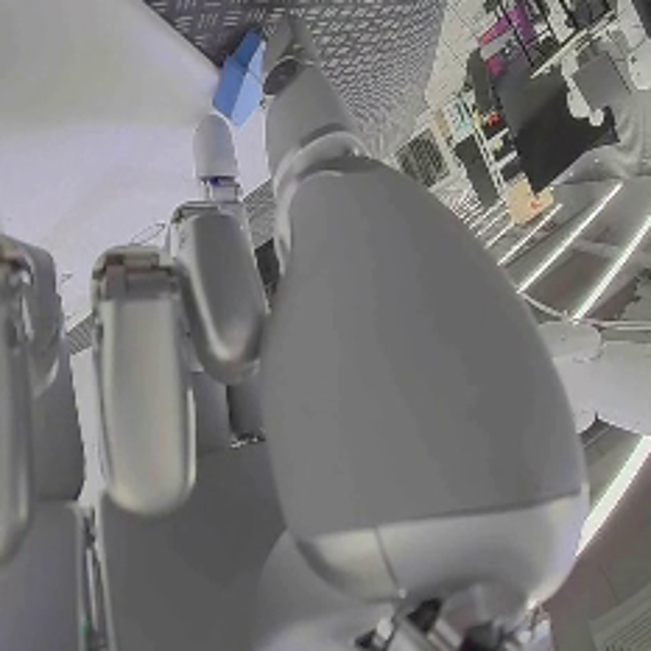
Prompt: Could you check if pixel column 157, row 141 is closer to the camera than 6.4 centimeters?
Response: no

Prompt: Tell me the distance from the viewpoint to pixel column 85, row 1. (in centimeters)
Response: I'd say 6.1 centimeters.

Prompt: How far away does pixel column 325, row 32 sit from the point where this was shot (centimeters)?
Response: Its depth is about 14.1 centimeters.

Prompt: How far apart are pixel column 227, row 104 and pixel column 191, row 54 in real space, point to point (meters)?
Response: I'd say 0.023 meters.

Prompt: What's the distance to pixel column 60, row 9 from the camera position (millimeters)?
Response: I'd estimate 58 millimeters.

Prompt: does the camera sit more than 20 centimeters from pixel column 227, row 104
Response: no

